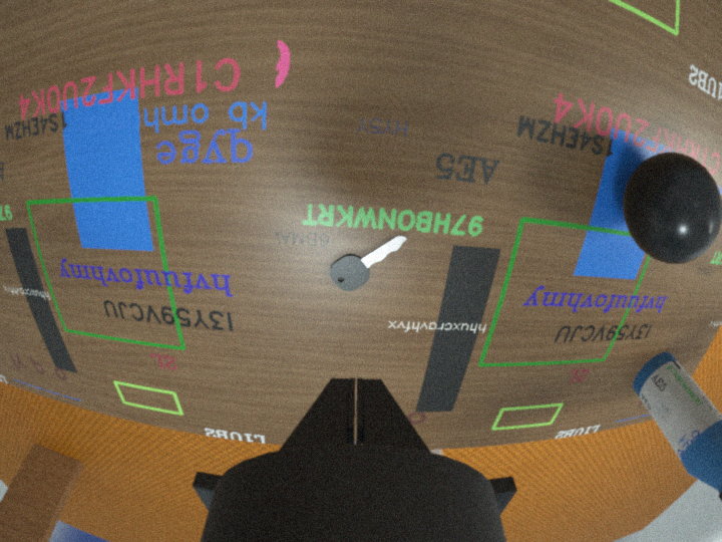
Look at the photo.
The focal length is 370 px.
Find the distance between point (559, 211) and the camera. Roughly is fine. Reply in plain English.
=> Estimated at 21 centimetres.
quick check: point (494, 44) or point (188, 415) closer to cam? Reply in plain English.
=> Point (494, 44), I think.
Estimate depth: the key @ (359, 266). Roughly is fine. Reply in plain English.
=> Approximately 23 centimetres.
